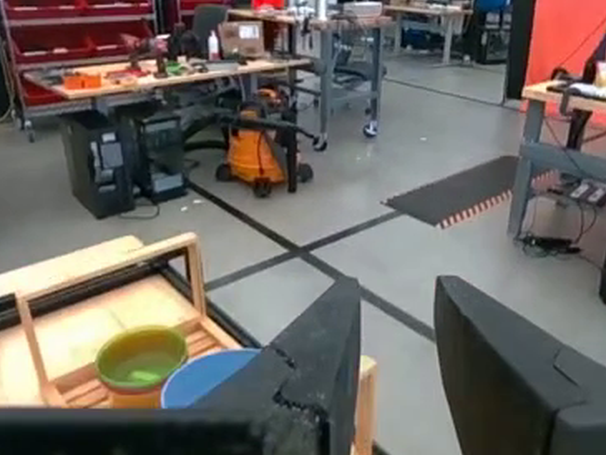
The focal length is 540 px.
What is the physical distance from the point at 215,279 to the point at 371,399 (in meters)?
2.042

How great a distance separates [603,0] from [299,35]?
249.7cm

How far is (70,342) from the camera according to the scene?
2.871 feet

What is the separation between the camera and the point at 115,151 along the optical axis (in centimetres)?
303.5

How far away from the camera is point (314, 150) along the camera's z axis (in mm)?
4052

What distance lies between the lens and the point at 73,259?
108.8 cm

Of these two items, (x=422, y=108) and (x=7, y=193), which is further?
(x=422, y=108)

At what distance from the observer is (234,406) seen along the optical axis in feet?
0.194

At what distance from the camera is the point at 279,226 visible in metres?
2.981

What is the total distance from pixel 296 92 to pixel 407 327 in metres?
2.360

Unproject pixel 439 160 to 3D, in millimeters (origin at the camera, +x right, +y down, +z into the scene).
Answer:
(1002, -493, 3854)

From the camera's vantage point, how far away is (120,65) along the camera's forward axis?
3.376 metres

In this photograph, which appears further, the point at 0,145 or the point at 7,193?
the point at 0,145

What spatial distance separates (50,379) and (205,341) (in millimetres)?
216

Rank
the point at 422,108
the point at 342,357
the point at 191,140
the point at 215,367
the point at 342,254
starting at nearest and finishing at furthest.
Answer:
the point at 342,357, the point at 215,367, the point at 342,254, the point at 191,140, the point at 422,108

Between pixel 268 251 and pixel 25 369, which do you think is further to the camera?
pixel 268 251

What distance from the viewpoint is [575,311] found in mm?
2275

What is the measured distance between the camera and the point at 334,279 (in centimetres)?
252.3

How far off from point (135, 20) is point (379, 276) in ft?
10.455

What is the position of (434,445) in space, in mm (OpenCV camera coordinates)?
(415, 687, 1685)

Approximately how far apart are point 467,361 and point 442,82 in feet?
20.693

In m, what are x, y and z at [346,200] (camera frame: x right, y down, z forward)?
(0.270, -0.169, 3.276)

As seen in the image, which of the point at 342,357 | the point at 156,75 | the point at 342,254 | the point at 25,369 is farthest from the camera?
the point at 156,75
